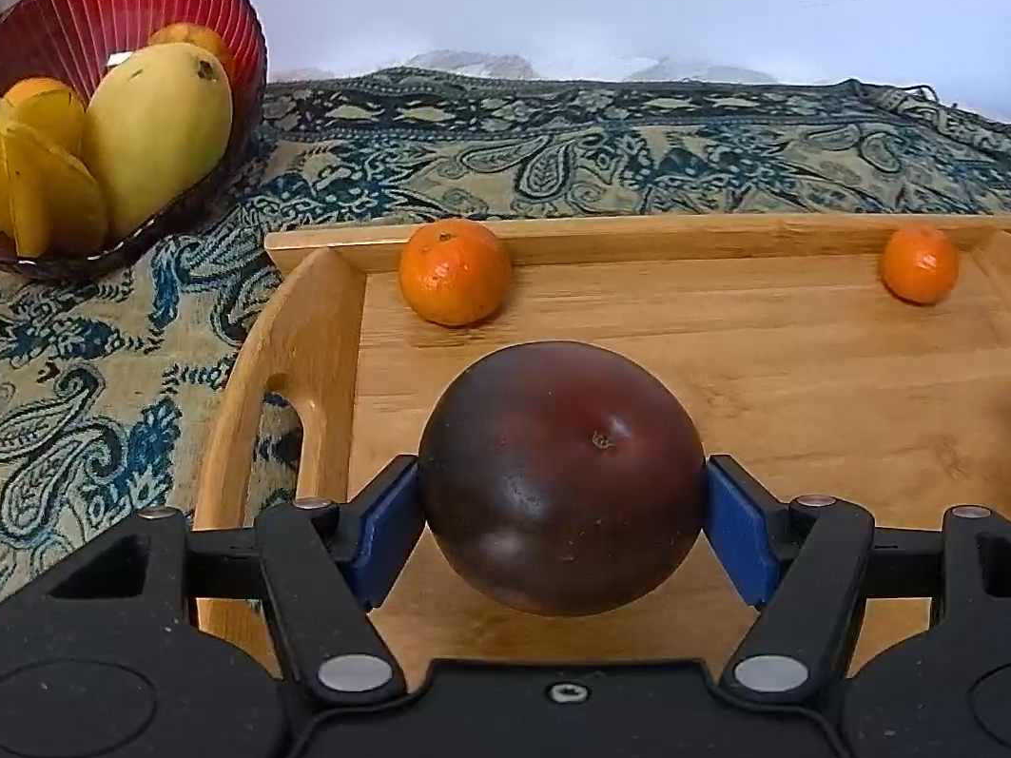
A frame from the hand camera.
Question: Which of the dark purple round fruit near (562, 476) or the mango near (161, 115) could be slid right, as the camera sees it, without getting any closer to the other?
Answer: the dark purple round fruit

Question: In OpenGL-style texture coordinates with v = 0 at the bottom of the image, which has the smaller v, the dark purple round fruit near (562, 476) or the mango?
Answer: the dark purple round fruit

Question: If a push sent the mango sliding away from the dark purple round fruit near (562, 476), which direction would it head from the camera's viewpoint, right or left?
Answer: left

